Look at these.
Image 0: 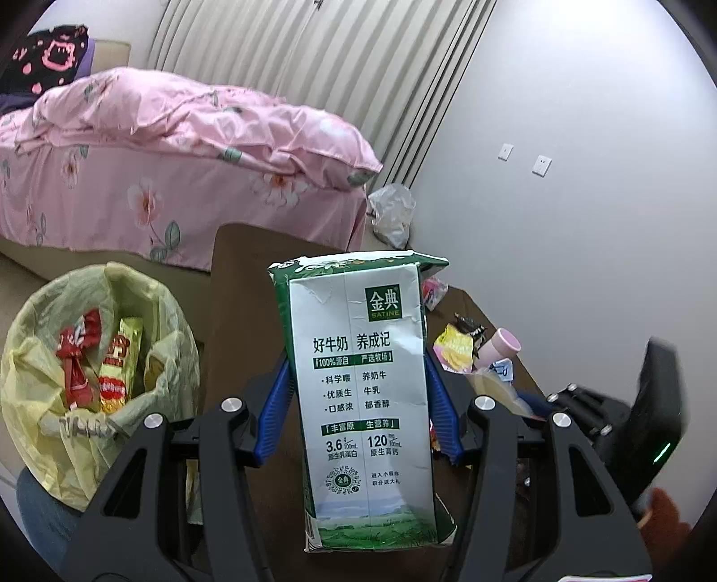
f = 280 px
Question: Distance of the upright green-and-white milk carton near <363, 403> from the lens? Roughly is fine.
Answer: 9 cm

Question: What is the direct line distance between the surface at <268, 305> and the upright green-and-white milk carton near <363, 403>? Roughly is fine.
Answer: 22 cm

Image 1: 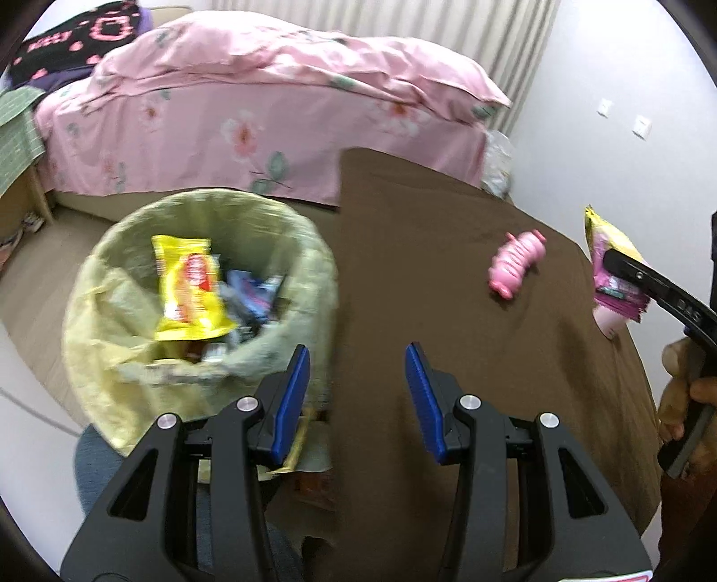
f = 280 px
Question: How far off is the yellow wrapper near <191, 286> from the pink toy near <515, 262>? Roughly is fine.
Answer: 32 cm

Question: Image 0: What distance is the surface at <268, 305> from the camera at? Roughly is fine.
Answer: 29 cm

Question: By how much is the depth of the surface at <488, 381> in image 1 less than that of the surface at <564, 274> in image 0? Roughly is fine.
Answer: 59 cm

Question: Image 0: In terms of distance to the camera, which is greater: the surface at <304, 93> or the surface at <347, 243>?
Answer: The surface at <304, 93>

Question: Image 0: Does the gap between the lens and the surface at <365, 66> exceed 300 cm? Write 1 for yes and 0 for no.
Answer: 0

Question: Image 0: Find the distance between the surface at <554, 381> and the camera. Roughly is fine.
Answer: 70 cm

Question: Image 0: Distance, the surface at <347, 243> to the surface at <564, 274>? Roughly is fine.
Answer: 76 cm

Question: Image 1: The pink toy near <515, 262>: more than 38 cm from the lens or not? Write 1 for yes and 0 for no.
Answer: 0

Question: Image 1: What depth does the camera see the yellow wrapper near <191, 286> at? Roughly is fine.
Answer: 23 cm

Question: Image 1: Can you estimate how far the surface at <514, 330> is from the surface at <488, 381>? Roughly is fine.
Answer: 7 cm

